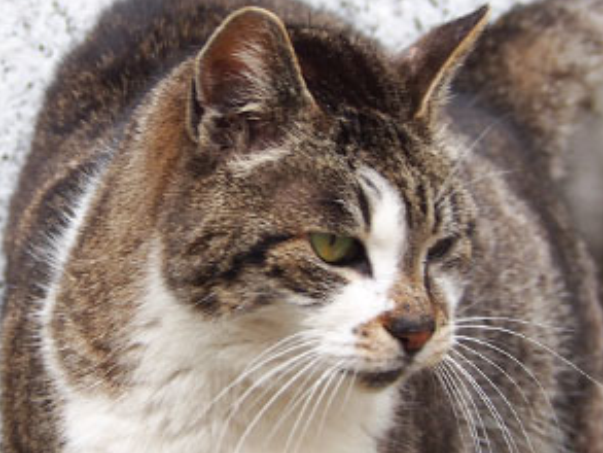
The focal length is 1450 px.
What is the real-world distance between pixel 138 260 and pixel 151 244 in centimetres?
3

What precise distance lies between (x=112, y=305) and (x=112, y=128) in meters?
0.39

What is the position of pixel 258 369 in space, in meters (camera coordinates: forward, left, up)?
(1.96, 0.06, -0.19)

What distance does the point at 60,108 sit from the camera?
2452mm

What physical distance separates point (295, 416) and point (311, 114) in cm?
43

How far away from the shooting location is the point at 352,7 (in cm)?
269

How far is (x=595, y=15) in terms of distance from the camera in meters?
2.87

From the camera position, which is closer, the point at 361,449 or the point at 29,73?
the point at 361,449

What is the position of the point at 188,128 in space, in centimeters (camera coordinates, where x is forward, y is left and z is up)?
(195, 15, 13)

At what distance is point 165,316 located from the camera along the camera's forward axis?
1.96m

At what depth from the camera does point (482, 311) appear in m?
2.41

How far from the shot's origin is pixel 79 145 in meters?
2.35

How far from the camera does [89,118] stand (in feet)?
7.86

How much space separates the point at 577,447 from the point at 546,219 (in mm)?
427

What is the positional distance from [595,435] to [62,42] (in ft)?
3.96

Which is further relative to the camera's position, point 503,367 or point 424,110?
point 503,367

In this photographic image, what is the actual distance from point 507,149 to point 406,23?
30cm

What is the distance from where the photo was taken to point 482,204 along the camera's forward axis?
2484 mm

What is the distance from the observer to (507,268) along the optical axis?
249 centimetres

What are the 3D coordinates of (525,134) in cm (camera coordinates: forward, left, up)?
(279, -43, 18)
